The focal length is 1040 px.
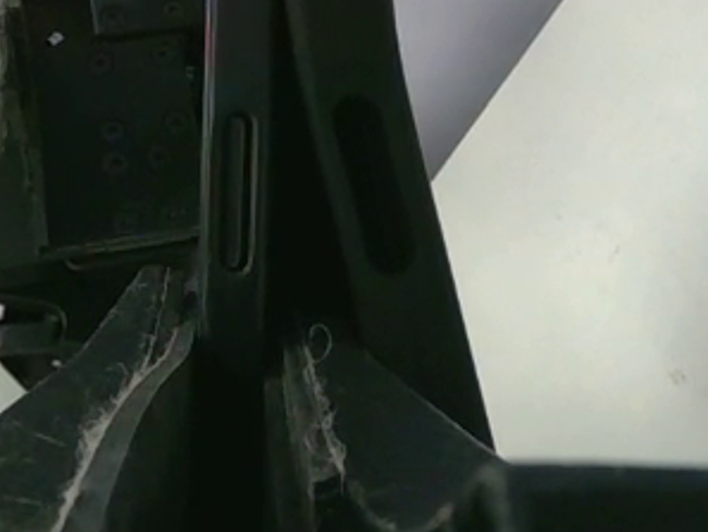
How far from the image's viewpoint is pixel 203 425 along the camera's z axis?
115 mm

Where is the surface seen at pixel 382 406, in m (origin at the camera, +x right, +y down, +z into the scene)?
(0.002, 0.012, 0.094)

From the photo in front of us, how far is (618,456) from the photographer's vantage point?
1.628ft

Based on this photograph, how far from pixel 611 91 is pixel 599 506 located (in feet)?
1.937

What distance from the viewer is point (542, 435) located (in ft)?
1.796

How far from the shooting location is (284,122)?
0.385ft

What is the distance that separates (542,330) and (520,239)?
2.75 inches

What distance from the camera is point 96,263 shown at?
9.02 inches

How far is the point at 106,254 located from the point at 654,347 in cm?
33.7

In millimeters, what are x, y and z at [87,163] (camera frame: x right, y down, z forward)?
(-60, -23, 228)

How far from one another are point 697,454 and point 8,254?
339 millimetres

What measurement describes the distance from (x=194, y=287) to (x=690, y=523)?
0.348ft

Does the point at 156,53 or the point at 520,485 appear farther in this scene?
the point at 156,53

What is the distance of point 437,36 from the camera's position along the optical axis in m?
0.727

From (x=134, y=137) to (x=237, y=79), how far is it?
12.5 centimetres

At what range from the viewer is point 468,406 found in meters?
0.121

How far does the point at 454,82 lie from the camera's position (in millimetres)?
750

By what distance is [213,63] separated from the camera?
0.370 ft

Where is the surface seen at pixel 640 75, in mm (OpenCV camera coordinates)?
(157, -106, 582)
